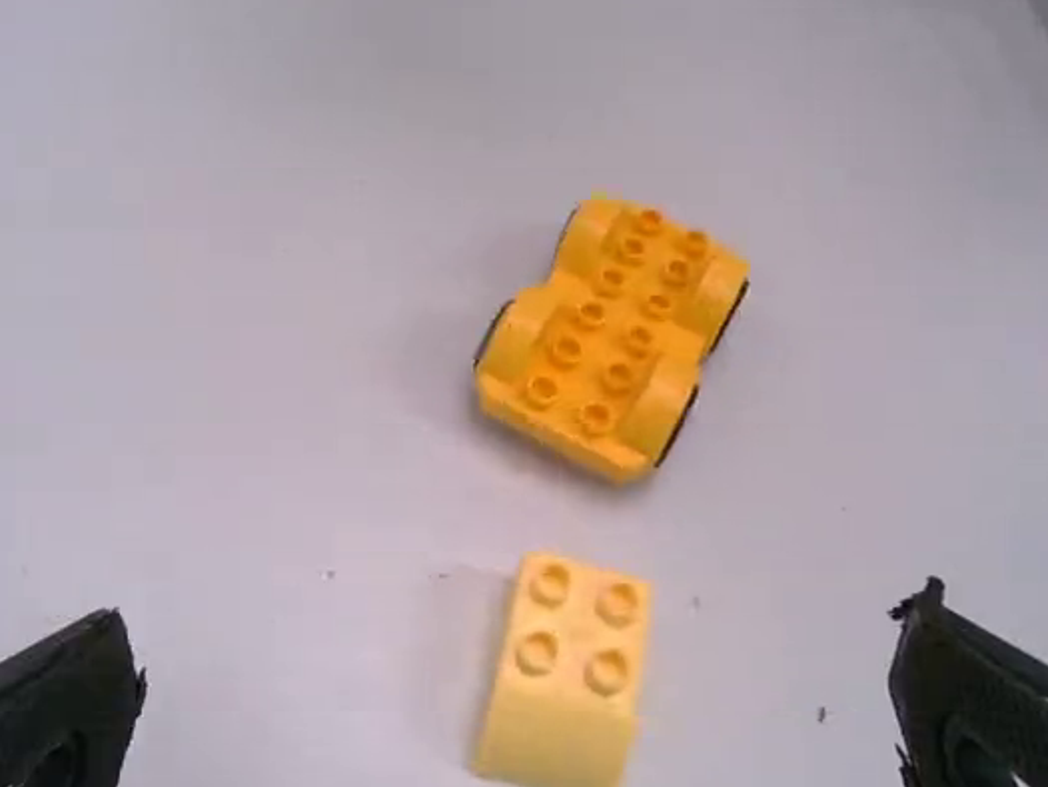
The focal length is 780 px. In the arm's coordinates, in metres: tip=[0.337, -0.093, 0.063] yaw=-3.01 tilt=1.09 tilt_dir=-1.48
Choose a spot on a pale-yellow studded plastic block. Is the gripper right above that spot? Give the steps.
Pale-yellow studded plastic block: pixel (559, 728)
Where the gripper would land: (484, 778)
Offset right in the picture ≈ 0.016 m
Offset up in the picture ≈ 0.008 m
Picture right, in the arm's axes = (cos(yaw), sin(yaw)) = (cos(-3.01), sin(-3.01)) = (-0.991, -0.131)
Picture up, in the arm's axes = (-sin(yaw), cos(yaw)) = (0.131, -0.991)
Move = offset right × picture right + offset up × picture up = 0.016 × (-0.991, -0.131) + 0.008 × (0.131, -0.991) = (-0.015, -0.010) m
Goal = tip + move = (0.337, -0.093) + (-0.015, -0.010) = (0.322, -0.103) m
Length of the move = √((-0.015)² + (-0.010)²) = 0.018 m
Lined up (within 0.02 m)? 0.018 < 0.02, so yes
